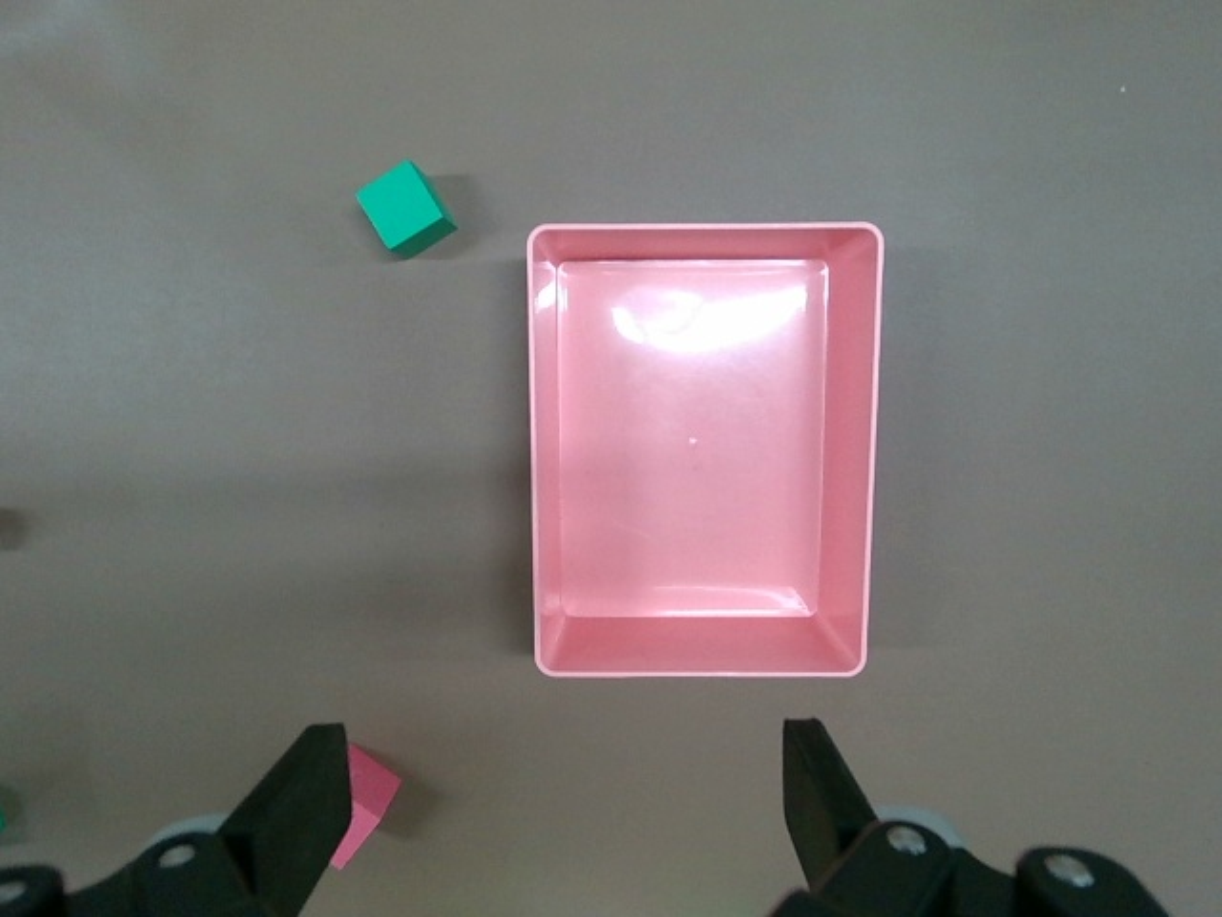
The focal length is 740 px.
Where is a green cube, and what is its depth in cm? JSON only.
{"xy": [405, 205], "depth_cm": 54.8}
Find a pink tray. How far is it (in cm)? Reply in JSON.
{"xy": [703, 245], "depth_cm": 54.3}
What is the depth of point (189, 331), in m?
0.611
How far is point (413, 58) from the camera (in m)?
0.578
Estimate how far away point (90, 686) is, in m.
0.657
